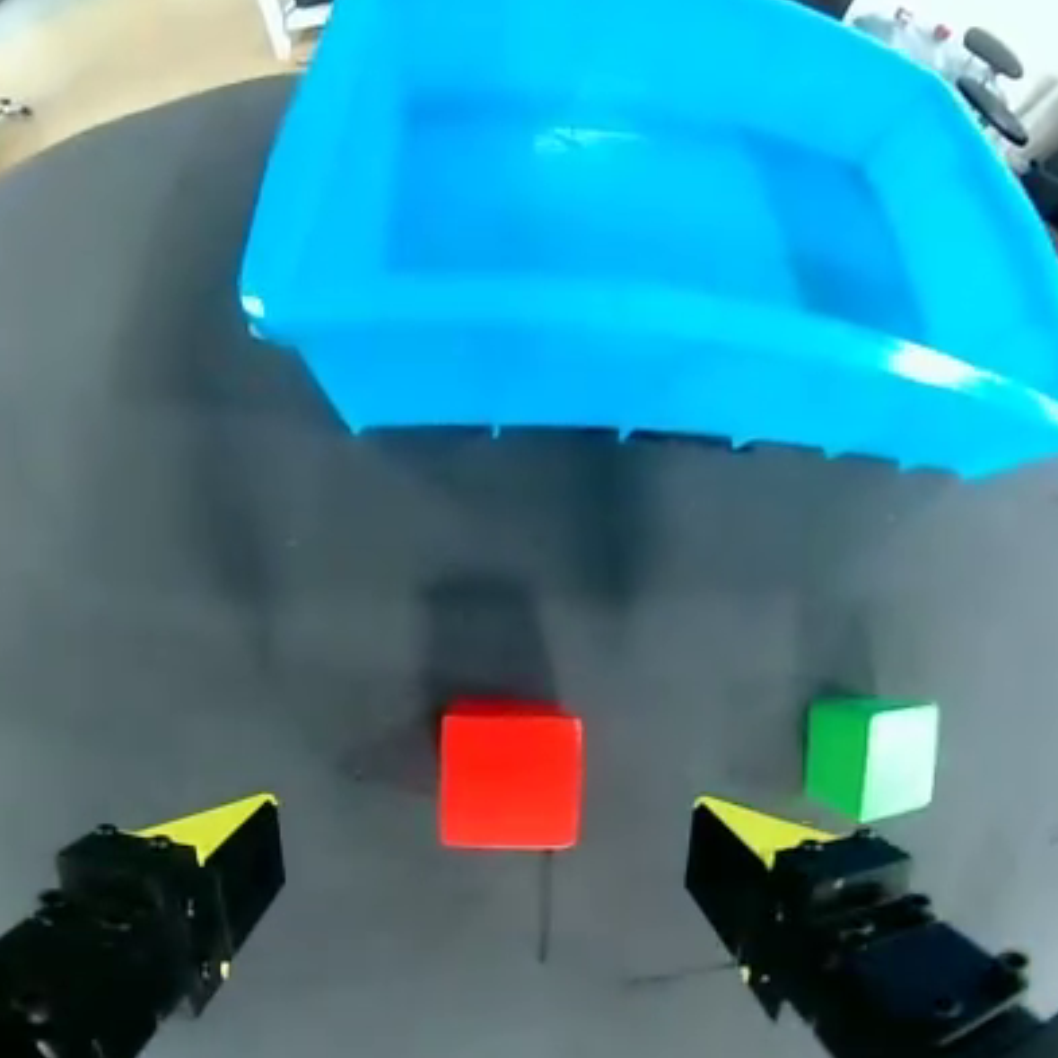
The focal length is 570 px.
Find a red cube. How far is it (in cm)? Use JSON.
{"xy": [510, 771], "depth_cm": 11.3}
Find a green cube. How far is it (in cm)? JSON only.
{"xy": [873, 757], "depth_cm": 11.5}
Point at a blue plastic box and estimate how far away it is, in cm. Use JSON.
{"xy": [650, 235], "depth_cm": 14.8}
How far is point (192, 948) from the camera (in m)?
0.063
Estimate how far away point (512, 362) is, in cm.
10.2
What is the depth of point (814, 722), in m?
0.142
